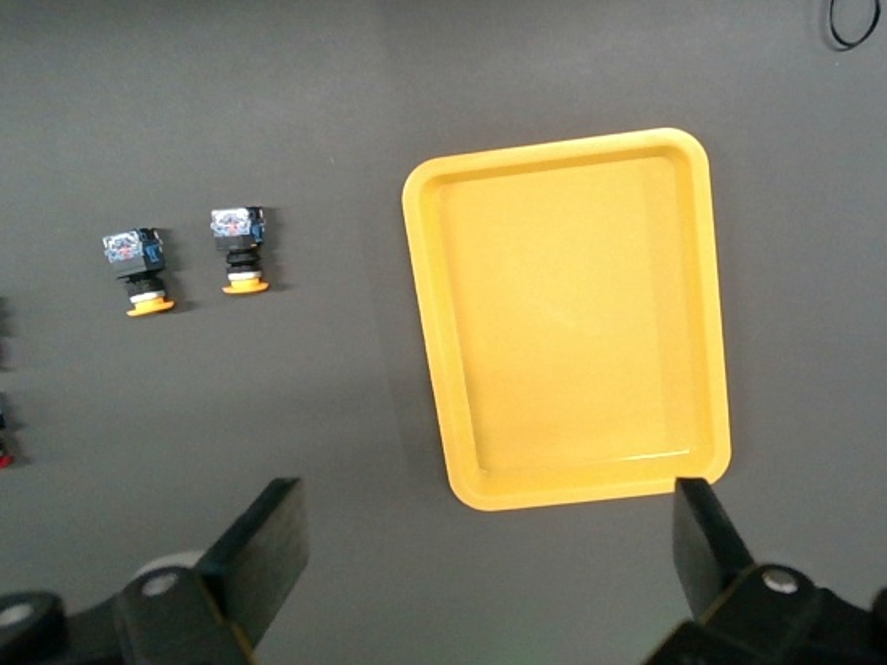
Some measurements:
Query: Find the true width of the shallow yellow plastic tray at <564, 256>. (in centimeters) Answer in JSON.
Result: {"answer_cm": 26.3}
